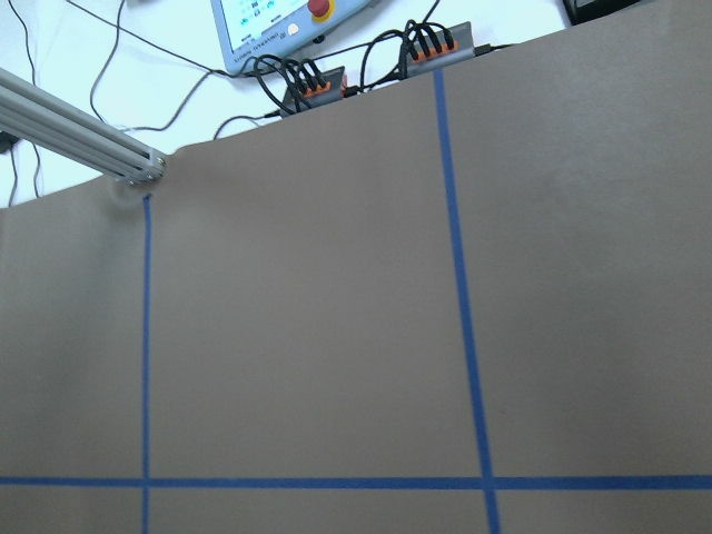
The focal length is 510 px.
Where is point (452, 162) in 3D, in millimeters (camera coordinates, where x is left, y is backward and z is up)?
(-95, -510, 101)

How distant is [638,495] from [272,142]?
1.665 ft

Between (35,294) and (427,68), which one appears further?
(35,294)

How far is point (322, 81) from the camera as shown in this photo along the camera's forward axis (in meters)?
0.660

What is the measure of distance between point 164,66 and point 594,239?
2.612 ft

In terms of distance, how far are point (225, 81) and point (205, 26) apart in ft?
0.438

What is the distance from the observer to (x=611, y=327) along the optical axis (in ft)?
1.366

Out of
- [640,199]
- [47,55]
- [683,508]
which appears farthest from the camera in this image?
[47,55]

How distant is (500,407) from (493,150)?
0.238 meters

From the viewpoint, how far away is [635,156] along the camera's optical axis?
1.426ft

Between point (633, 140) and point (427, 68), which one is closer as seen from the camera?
point (633, 140)

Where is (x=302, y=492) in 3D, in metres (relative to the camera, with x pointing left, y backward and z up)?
(0.054, -0.510, -0.226)

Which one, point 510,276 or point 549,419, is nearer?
point 549,419

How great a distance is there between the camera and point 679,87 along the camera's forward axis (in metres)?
0.430

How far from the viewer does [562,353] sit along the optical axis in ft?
1.408

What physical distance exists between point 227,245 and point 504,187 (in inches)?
12.96

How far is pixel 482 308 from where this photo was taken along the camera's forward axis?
1.533ft

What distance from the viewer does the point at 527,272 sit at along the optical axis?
45.5 cm

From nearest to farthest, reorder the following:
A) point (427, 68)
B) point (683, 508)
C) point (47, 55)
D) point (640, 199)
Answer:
point (683, 508) < point (640, 199) < point (427, 68) < point (47, 55)

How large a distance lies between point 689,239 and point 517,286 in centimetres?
13.6

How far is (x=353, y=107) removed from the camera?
57.9cm

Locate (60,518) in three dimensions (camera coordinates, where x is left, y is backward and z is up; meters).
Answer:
(0.379, -0.655, -0.326)

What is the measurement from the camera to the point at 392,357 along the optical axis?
1.629ft
